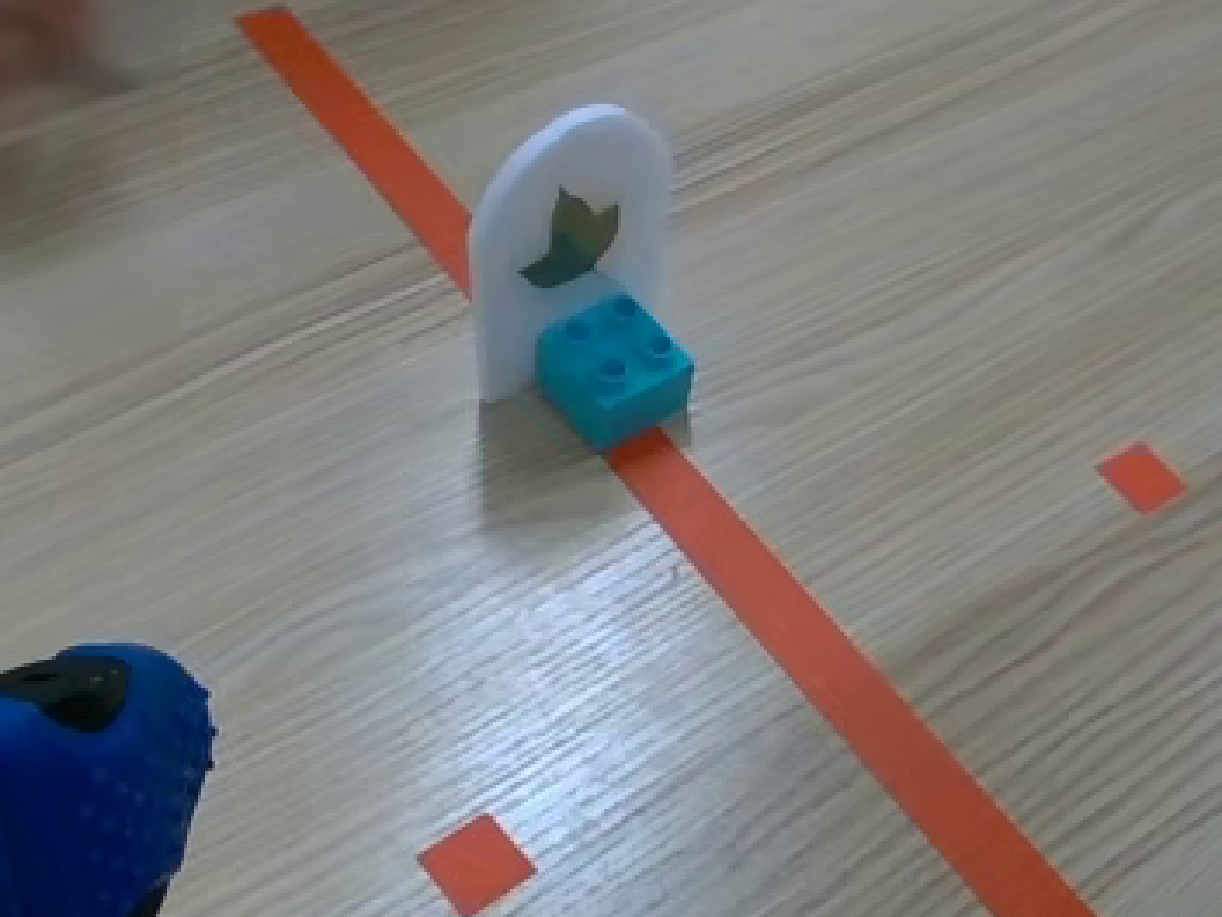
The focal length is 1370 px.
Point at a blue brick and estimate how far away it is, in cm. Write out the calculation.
Pixel: (612, 369)
Opposite edges: (582, 309), (646, 428)
Apparent size = sqrt((646 - 582)**2 + (428 - 309)**2) = 135 px
Actual size ~ 3.6 cm
Depth = focal length * actual size / apparent size = 1370 * 3.6 / 135 = 36.5 cm
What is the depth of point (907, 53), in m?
0.462
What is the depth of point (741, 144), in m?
0.437
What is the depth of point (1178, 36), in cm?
47.1
